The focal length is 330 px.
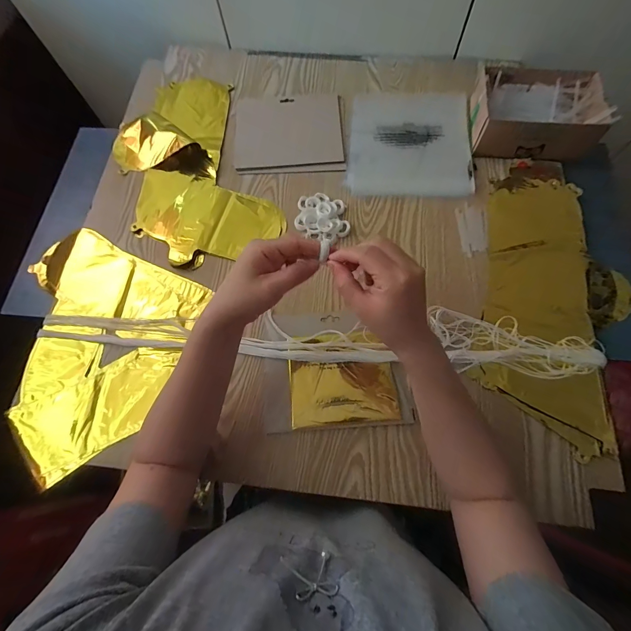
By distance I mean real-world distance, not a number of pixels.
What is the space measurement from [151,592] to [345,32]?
0.870m

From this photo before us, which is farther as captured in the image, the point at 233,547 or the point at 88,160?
the point at 88,160

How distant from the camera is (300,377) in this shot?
1.485 ft

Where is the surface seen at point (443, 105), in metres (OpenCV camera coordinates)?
(0.238, -0.390, 0.608)

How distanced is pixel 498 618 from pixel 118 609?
263mm

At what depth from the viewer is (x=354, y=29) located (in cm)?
63.5

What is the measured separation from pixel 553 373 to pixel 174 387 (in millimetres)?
474

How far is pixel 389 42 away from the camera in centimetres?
65.3

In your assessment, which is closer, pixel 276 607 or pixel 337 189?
pixel 276 607

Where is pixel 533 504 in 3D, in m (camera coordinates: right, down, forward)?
(0.263, 0.228, 0.395)

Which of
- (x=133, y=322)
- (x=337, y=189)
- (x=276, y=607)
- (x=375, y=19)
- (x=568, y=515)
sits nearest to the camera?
(x=276, y=607)

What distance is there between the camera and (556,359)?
44.7 cm

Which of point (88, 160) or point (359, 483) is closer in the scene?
point (359, 483)

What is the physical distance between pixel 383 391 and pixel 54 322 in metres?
0.497

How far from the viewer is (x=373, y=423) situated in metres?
0.431

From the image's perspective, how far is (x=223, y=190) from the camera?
569 mm

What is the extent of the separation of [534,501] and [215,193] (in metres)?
0.639

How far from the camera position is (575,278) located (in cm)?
49.7

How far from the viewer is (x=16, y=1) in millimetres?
722

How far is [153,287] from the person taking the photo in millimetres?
509

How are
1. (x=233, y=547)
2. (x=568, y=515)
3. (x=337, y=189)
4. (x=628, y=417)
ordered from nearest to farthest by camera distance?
1. (x=233, y=547)
2. (x=568, y=515)
3. (x=337, y=189)
4. (x=628, y=417)

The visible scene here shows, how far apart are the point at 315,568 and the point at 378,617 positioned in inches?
2.31

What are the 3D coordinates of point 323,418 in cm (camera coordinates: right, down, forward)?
(1.1, 13.7, 43.6)
